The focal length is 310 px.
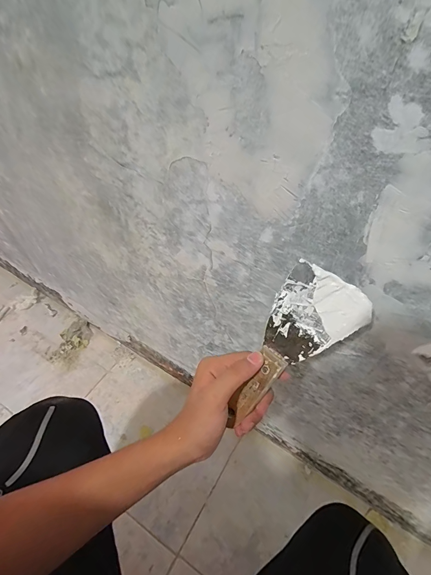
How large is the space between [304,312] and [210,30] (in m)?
0.243

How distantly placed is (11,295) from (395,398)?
1079 mm

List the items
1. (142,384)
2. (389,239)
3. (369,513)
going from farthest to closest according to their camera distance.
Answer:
1. (142,384)
2. (369,513)
3. (389,239)

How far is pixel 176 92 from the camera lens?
288 mm

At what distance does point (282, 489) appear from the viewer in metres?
0.719

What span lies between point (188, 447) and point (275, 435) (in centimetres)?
50.3

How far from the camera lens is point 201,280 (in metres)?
0.466

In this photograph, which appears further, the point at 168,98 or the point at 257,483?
the point at 257,483

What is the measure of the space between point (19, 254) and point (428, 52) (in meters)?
1.005

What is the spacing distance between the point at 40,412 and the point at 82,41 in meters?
0.428

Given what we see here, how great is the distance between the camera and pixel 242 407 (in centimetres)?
33.3

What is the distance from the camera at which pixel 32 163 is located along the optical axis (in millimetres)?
524

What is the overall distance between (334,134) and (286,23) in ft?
0.259

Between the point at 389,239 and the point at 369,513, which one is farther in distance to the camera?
the point at 369,513

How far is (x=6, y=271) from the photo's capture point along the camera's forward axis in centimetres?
105.4

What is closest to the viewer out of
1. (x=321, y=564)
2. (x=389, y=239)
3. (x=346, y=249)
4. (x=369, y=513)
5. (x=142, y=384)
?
(x=389, y=239)

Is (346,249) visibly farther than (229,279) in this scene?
No

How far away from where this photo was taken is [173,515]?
26.59 inches

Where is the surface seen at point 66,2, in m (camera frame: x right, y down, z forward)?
(-0.135, -0.257, 0.284)

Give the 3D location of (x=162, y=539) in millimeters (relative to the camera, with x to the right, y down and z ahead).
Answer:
(-110, 521, 649)

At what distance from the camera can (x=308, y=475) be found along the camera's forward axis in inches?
28.77

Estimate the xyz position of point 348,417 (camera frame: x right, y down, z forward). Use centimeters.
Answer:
(21.1, 20.6, 49.8)

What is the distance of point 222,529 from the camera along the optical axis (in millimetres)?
672
